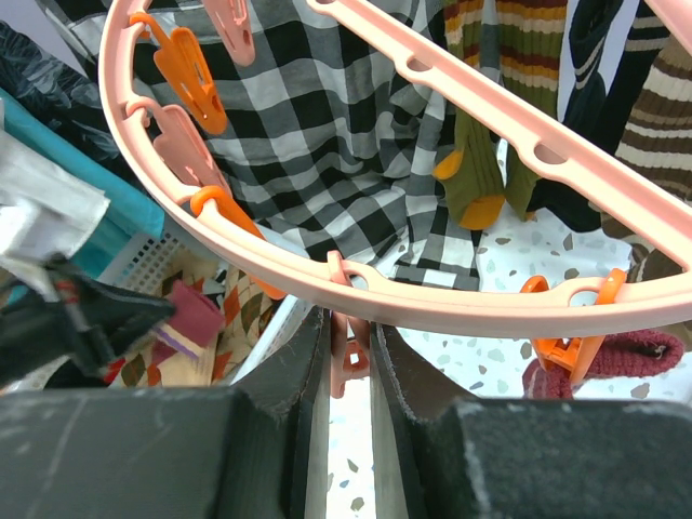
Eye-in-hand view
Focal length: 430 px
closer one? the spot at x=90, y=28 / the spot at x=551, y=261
spot at x=90, y=28
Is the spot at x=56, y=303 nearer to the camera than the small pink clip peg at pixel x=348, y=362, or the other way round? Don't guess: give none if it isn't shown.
small pink clip peg at pixel x=348, y=362
